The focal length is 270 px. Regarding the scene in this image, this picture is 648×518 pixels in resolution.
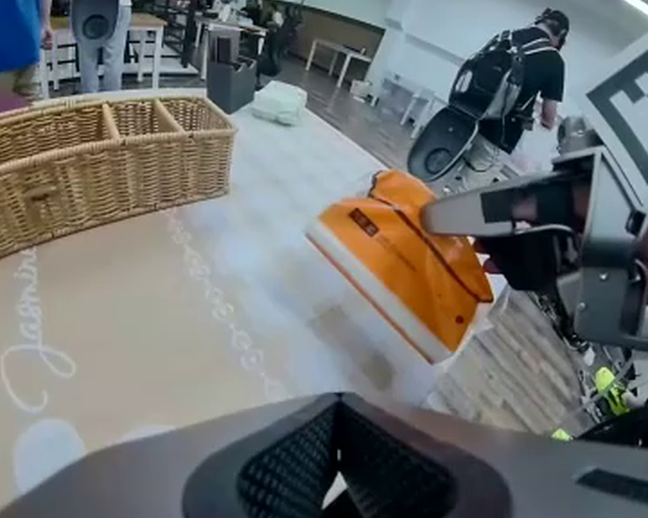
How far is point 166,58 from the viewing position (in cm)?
271.5

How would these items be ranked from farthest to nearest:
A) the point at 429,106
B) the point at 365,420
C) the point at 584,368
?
the point at 429,106
the point at 584,368
the point at 365,420

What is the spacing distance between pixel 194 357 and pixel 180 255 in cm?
11.0

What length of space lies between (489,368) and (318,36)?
604.2 cm

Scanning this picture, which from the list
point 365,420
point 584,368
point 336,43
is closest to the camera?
point 365,420

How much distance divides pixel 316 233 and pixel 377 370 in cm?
13.6

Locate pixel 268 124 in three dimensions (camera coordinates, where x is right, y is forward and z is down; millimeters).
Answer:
(-125, 562, -297)

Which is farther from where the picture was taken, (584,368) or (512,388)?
(584,368)

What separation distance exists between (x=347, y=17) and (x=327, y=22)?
0.444m

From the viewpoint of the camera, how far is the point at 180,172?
0.277m

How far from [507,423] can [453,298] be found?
127.4 centimetres

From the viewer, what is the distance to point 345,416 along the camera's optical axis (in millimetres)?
94

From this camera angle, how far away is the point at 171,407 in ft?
0.533

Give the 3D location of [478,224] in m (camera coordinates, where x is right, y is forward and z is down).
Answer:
(0.096, 0.154, -0.022)

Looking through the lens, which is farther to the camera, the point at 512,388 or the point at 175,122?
the point at 512,388

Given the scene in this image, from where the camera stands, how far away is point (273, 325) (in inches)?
9.32

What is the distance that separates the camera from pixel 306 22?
448.6cm

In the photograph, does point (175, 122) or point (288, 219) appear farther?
point (288, 219)

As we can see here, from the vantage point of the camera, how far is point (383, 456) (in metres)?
0.073

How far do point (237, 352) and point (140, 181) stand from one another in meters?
0.202

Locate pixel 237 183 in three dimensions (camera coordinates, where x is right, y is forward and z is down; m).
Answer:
(-0.122, 0.371, -0.107)

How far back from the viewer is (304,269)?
29.5cm

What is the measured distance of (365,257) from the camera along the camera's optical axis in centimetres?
20.0
